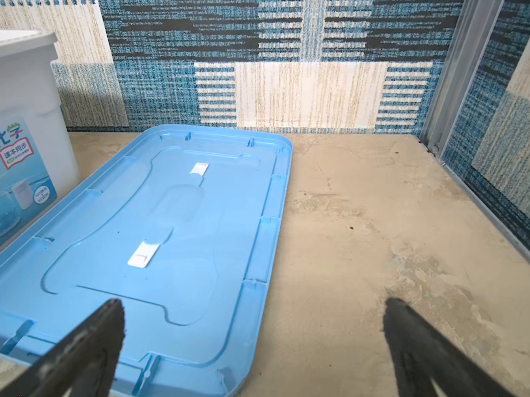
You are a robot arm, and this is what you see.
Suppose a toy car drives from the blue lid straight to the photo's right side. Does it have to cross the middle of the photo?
Yes.
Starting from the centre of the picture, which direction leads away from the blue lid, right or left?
Right.
